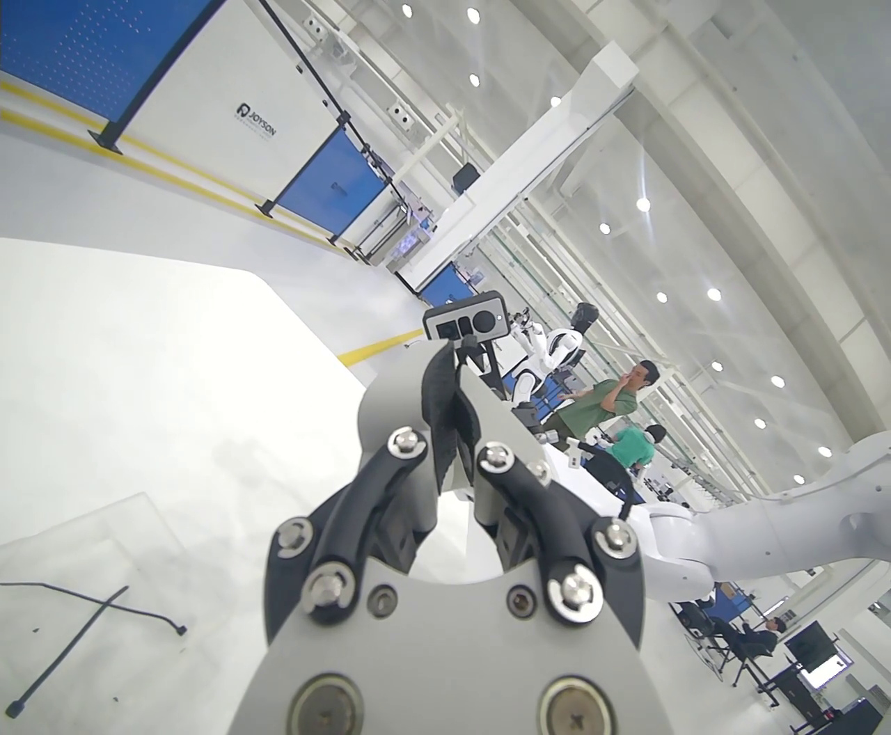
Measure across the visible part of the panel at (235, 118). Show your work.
True size ≈ 94.1 cm
Opposite edges: (196, 166), (288, 55)
Size in pixels = sqrt((288 - 196)^2 + (166 - 55)^2) = 144 px
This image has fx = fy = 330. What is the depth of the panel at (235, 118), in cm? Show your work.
Depth = focal length * true size / size in pixels = 330 * 94.1 / 144 = 215.6 cm
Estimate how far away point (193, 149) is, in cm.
204.0
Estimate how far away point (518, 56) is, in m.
3.84
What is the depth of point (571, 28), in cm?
328.8
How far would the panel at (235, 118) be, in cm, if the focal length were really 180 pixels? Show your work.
Depth = focal length * true size / size in pixels = 180 * 94.1 / 144 = 117.6 cm
